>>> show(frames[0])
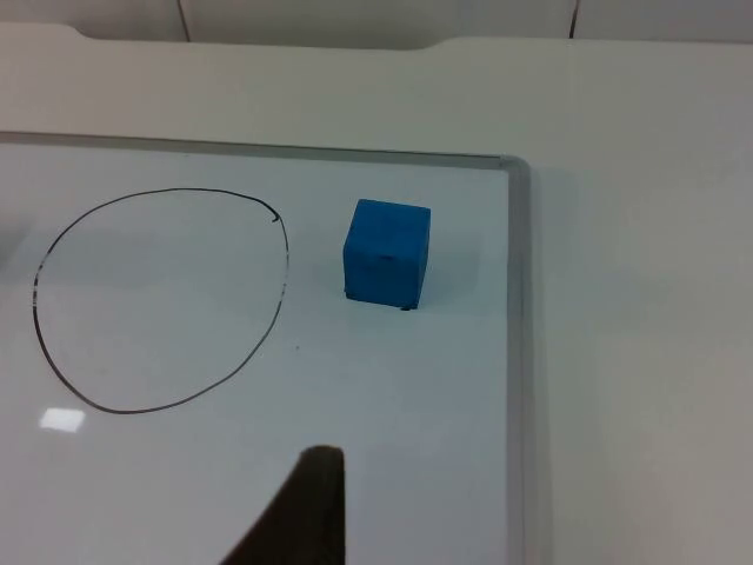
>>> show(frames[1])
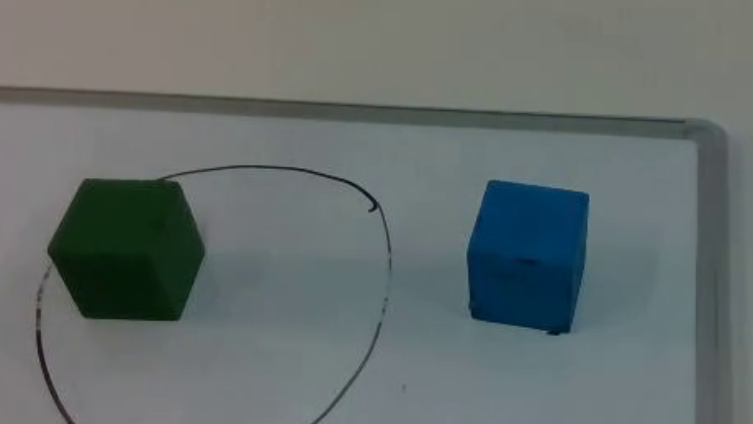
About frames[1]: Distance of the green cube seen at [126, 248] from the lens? 45.5 cm
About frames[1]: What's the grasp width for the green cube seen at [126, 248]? 7.6 cm
